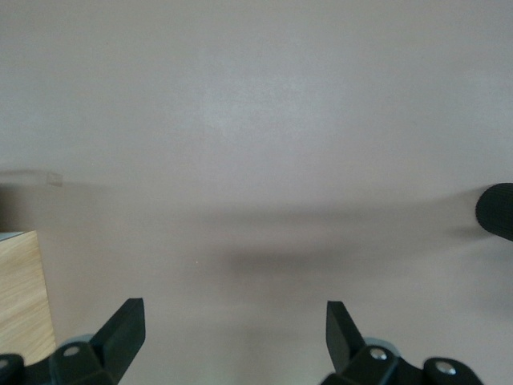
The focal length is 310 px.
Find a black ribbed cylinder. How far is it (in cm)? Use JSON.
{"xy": [494, 208], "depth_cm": 51.1}
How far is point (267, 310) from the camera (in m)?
0.588
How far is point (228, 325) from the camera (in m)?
0.595
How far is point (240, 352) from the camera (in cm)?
60.3
